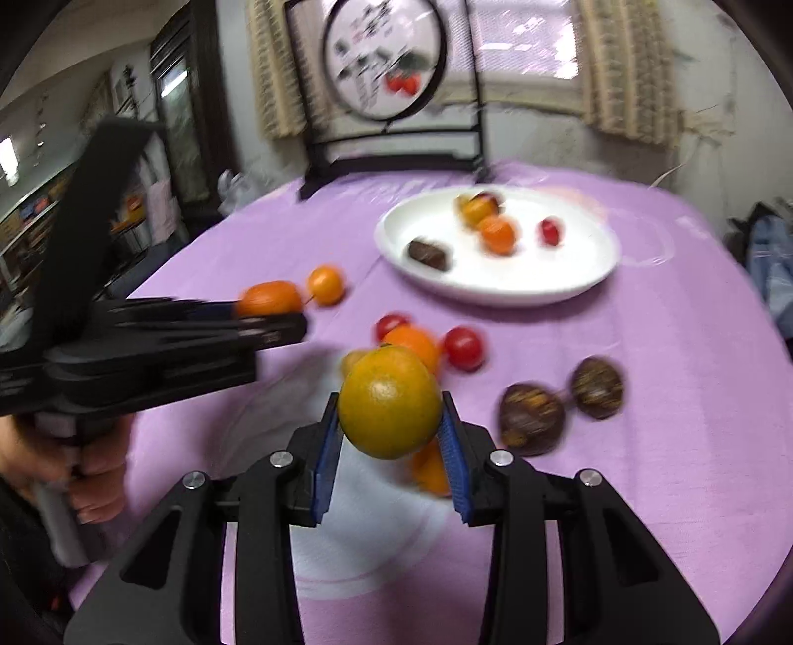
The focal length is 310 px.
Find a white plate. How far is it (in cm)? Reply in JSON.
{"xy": [538, 274], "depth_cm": 26.3}
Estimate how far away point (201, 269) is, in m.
0.38
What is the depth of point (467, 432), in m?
0.09
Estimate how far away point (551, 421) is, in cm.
13.8
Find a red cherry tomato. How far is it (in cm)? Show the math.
Pixel: (464, 346)
Edge pixels: (464, 327), (464, 370)
Size in pixels = 370 - 327 = 43 px
True size ≈ 2.9 cm
Depth = focal length · true size / size in pixels = 310 · 2.9 / 43 = 20.9 cm
